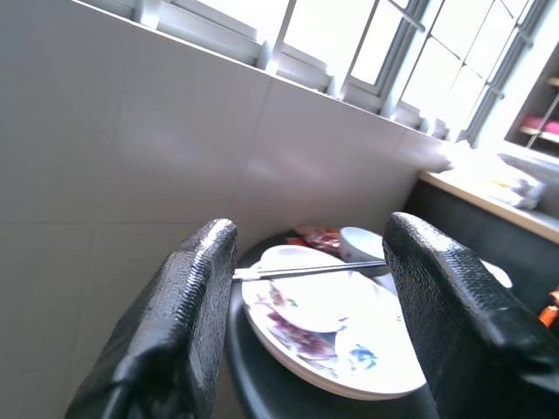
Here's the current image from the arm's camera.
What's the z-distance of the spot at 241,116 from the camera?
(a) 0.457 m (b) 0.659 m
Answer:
(a) 0.457 m
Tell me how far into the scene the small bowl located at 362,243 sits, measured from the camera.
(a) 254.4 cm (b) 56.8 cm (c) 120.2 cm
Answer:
(b) 56.8 cm
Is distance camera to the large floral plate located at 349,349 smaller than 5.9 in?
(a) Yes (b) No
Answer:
(b) No
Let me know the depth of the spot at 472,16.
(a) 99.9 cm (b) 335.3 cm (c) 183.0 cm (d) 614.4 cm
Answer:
(a) 99.9 cm
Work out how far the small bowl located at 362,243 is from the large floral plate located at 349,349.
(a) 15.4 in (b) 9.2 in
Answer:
(b) 9.2 in
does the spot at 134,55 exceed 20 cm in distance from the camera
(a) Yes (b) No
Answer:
(a) Yes
